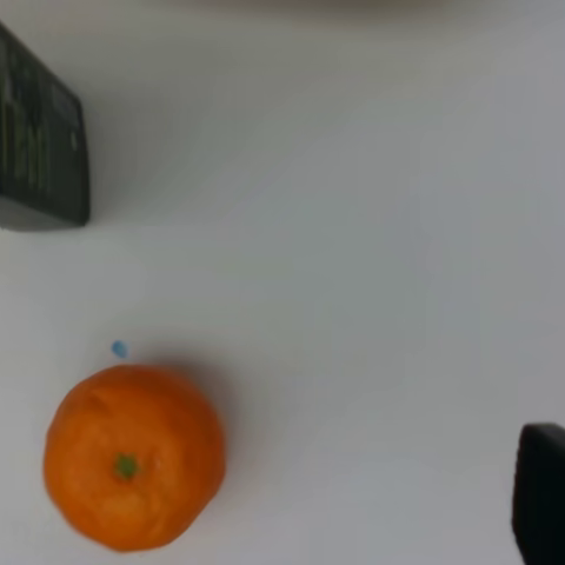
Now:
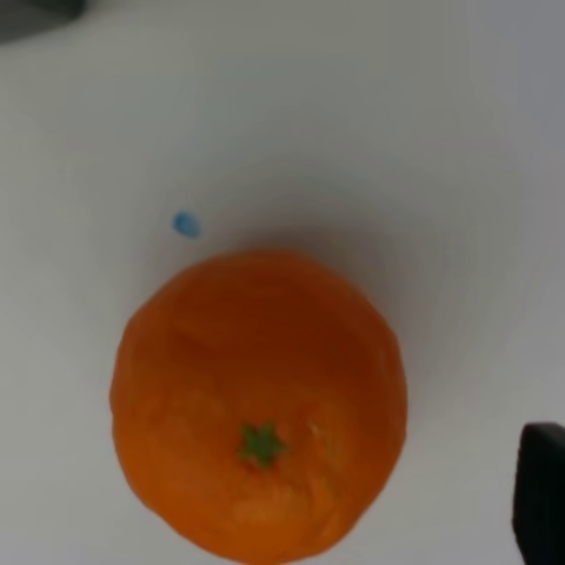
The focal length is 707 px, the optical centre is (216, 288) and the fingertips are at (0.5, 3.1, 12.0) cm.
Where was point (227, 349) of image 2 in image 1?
[116, 409]
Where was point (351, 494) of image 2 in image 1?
[174, 506]
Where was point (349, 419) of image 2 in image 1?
[176, 457]
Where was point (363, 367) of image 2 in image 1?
[193, 432]
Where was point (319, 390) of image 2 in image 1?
[163, 438]
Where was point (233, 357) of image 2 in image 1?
[118, 413]
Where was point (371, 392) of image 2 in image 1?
[195, 447]
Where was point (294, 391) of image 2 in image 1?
[148, 436]
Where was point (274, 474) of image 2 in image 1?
[130, 485]
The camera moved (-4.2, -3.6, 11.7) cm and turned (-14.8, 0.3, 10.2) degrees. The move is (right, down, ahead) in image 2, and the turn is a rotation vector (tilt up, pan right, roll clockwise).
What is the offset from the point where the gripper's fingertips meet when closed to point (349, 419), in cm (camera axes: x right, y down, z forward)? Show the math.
Match in image 1: (176, 457)
Lens distortion: small
With the camera's turn undone = (176, 457) rotated by (14.8, -0.3, -10.2) degrees = (187, 277)
Parallax in x = 187 - 349 = -162 px
Pixels from centre = 187 - 216 = -29 px
Depth = (focal length * move right - pixels from centre * move ahead) / parallax = (707 * (-4.2) - (-29) * 11.7) / (-162) = (-2969.4 - (-339.3)) / (-162) = -2630.1 / (-162) = 16.2 cm
Right of the camera = (x - centre x) * depth / focal length = (349 - 216) * 16.2 / 707 = 3.0 cm
Down from the camera = (y - centre y) * depth / focal length = (419 - 288) * 16.2 / 707 = 3.0 cm
From the fingertips = (right, down, depth) - fingertips = (3.0, 3.0, 16.2) - (0.5, 3.1, 12.0) = (2.5, -0.1, 4.2) cm
Between the fingers? no
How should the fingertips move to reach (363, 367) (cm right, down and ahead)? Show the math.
Match in image 1: (193, 432)
Lens distortion: small
With the camera's turn undone = (193, 432) rotated by (14.8, -0.3, -10.2) degrees = (199, 250)
Parallax in x = 199 - 363 = -164 px
Pixels from centre = 199 - 216 = -17 px
Depth = (focal length * move right - pixels from centre * move ahead) / parallax = (707 * (-4.2) - (-17) * 11.7) / (-164) = (-2969.4 - (-198.9)) / (-164) = -2770.5 / (-164) = 16.9 cm
Right of the camera = (x - centre x) * depth / focal length = (363 - 216) * 16.9 / 707 = 3.5 cm
Down from the camera = (y - centre y) * depth / focal length = (367 - 288) * 16.9 / 707 = 1.9 cm
From the fingertips = (right, down, depth) - fingertips = (3.5, 1.9, 16.9) - (0.5, 3.1, 12.0) = (3.0, -1.2, 4.9) cm
Between the fingers? no
